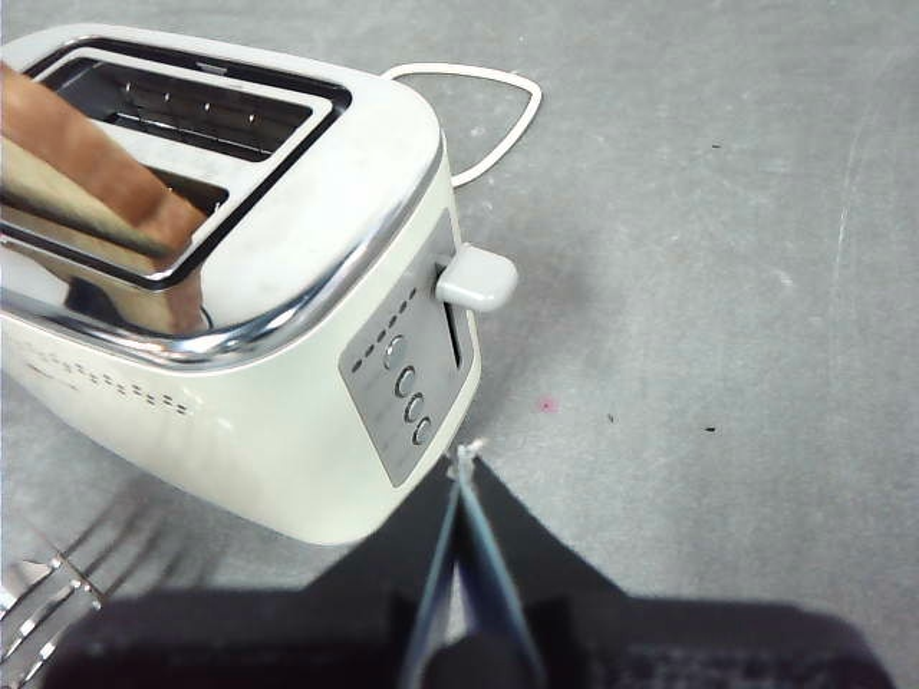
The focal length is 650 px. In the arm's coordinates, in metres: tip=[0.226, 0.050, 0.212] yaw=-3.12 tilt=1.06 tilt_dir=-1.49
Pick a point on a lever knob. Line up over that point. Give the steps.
Lever knob: pixel (477, 277)
Spot straight below the gripper: below the picture
Error right in the picture ≈ -0.004 m
Error up in the picture ≈ 0.125 m
Picture right, in the arm's axes = (cos(yaw), sin(yaw)) = (cos(-3.12), sin(-3.12)) = (-1.000, -0.022)
Picture up, in the arm's axes = (-sin(yaw), cos(yaw)) = (0.022, -1.000)
Move = error right × picture right + error up × picture up = -0.004 × (-1.000, -0.022) + 0.125 × (0.022, -1.000) = (0.007, -0.125) m
Goal = tip + move = (0.226, 0.050) + (0.007, -0.125) = (0.233, -0.075) m
Distance to move = √(0.007² + (-0.125)²) = 0.125 m
Already lined up (within 0.02 m)? 0.125 ≥ 0.02, so no
